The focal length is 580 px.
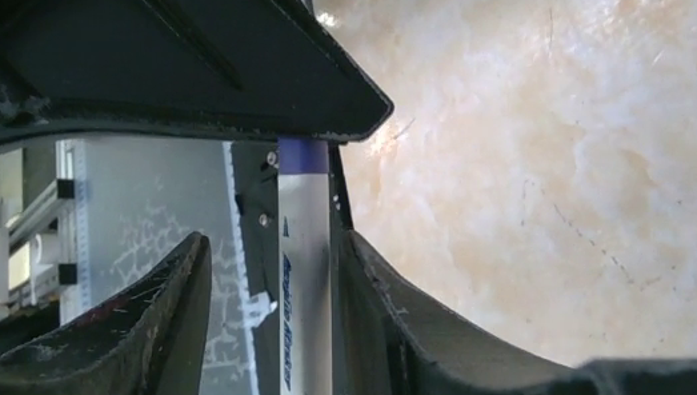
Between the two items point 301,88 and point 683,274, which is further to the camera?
point 683,274

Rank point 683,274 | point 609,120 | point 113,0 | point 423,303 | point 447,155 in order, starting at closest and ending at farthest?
point 423,303, point 113,0, point 683,274, point 609,120, point 447,155

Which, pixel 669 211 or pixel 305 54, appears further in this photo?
pixel 669 211

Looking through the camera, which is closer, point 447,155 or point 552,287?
point 552,287

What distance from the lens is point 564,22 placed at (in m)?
0.292

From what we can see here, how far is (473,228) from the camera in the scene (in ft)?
1.069

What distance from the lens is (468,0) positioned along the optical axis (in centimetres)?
33.2

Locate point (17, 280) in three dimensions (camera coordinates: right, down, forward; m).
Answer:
(-0.544, 0.138, 0.904)

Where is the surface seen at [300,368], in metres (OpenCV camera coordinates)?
(-0.012, 0.041, 0.141)

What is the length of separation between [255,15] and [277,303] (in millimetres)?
332

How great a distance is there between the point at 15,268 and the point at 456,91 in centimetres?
87.6

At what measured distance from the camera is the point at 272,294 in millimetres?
445

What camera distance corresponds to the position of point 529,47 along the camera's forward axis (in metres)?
0.304

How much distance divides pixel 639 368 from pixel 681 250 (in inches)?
9.75

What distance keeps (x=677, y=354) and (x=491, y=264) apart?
92mm

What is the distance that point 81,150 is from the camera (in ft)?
2.490

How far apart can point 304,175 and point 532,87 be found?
0.201m

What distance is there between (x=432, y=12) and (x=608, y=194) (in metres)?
0.149

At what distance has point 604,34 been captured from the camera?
0.278m

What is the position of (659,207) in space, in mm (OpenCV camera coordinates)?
(132, 4, 260)

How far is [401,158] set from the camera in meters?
0.364

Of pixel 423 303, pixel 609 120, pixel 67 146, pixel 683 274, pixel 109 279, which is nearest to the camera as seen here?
pixel 423 303

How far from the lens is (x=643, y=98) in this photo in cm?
26.5
